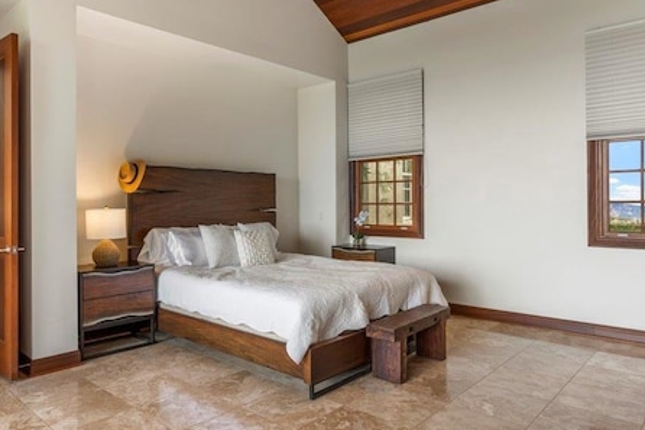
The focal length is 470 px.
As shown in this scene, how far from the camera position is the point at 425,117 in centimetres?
557

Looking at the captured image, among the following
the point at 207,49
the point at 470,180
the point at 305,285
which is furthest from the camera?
the point at 470,180

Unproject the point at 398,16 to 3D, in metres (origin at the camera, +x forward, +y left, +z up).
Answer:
(5.49, -0.87, 2.31)

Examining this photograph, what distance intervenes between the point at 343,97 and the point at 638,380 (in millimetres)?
4239

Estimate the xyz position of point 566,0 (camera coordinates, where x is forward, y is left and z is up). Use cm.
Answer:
(464, -230, 204)

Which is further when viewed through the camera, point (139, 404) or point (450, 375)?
point (450, 375)

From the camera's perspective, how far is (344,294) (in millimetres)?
3297

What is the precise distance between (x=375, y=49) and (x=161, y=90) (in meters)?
2.74

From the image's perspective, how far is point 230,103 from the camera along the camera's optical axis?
5.69 metres

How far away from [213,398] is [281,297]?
2.52 ft

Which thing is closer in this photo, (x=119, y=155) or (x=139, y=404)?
(x=139, y=404)

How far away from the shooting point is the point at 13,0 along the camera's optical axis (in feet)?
10.5

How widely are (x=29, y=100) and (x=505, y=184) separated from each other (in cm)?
443

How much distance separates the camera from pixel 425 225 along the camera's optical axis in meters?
5.62

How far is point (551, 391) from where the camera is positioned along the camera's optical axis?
3.25m

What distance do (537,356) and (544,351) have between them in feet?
0.65

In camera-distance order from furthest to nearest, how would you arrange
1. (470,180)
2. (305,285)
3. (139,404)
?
(470,180), (305,285), (139,404)

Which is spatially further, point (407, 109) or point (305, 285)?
point (407, 109)

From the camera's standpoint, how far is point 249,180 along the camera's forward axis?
18.9 ft

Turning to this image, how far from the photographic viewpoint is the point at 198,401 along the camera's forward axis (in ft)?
9.52

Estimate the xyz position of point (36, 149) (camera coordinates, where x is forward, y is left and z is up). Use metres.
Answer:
(3.21, 2.08, 0.47)

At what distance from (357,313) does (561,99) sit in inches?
119

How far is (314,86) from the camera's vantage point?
6.23m
